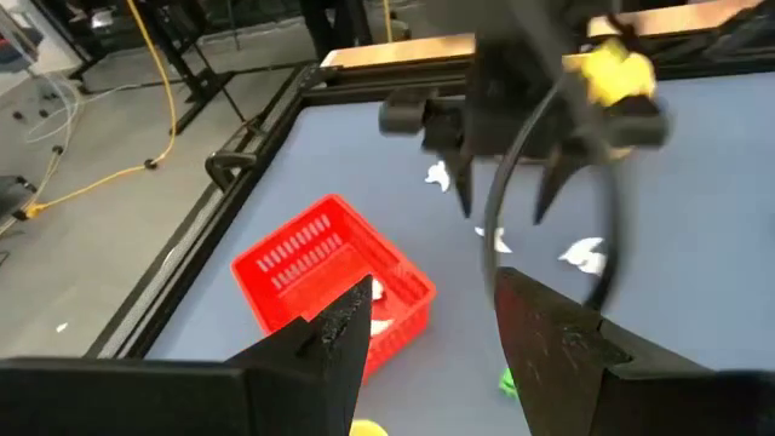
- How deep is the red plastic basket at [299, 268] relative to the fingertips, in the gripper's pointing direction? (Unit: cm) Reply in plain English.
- The approach-axis offset between the TCP and the red plastic basket is 24.0 cm.
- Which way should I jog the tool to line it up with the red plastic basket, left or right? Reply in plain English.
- Aligning the TCP with the red plastic basket requires a shift to the left.
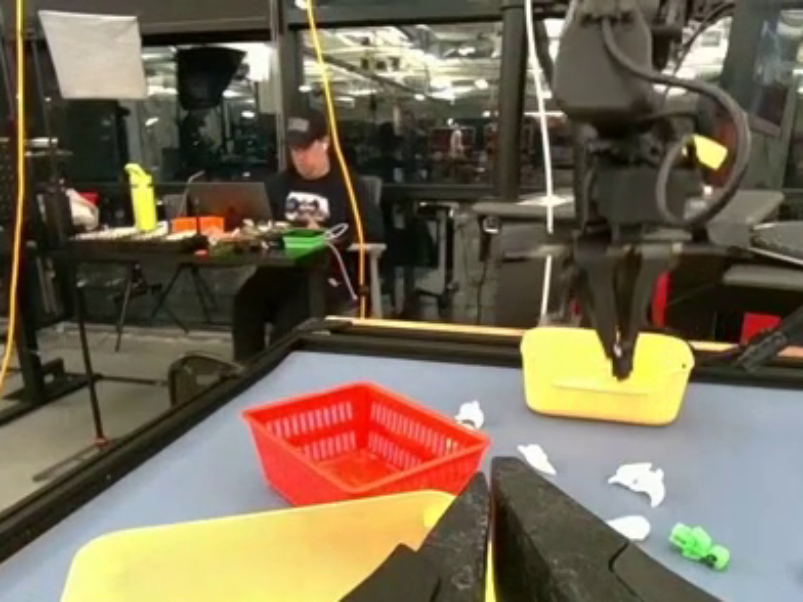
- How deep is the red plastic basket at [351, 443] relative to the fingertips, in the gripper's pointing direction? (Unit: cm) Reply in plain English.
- The approach-axis offset between the TCP and the red plastic basket is 39.3 cm.
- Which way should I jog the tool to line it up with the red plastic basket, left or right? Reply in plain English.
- Aligning the TCP with the red plastic basket requires a shift to the left.
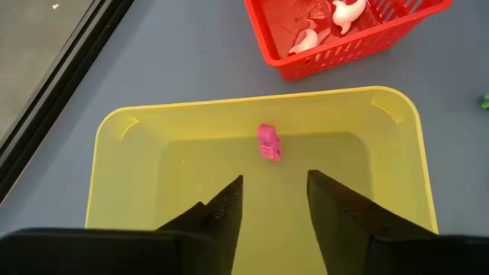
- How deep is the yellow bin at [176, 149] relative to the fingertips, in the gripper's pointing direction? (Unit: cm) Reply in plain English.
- The approach-axis offset between the TCP and the yellow bin at [176, 149] is 10.2 cm.
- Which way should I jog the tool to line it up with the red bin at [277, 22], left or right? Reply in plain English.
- Aligning the TCP with the red bin at [277, 22] requires a shift to the right.
